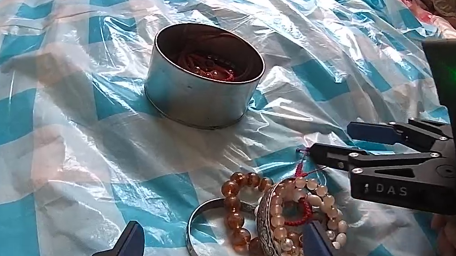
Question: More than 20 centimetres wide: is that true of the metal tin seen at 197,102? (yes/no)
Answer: no

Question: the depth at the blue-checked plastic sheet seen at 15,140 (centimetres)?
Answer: around 16.8 centimetres

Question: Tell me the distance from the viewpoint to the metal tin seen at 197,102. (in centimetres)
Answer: around 20.8 centimetres

